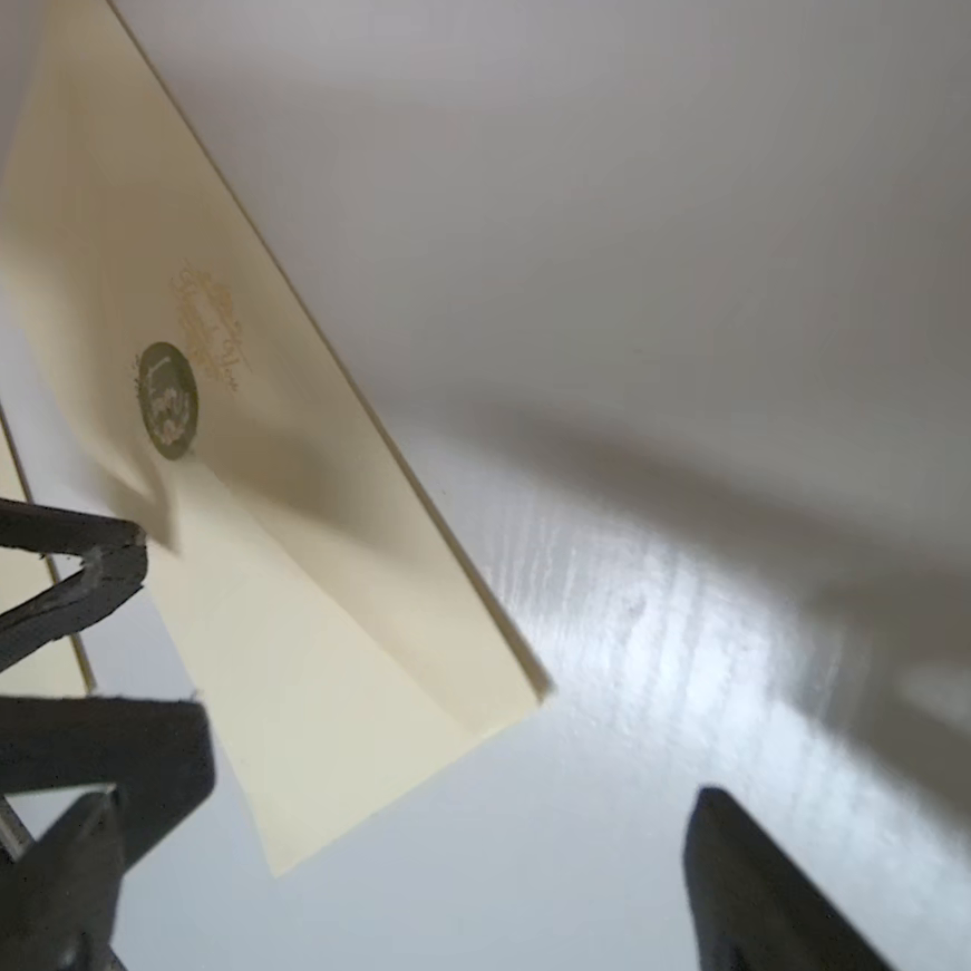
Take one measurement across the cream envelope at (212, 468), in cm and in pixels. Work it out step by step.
Physical span ≈ 21.2 cm
Edge pixels: (12, 149), (412, 786)
Span in the image = sqrt((412 - 12)^2 + (786 - 149)^2) = 752 px
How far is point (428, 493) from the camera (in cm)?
14.7
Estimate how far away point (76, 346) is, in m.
0.231
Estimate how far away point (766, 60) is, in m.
0.098
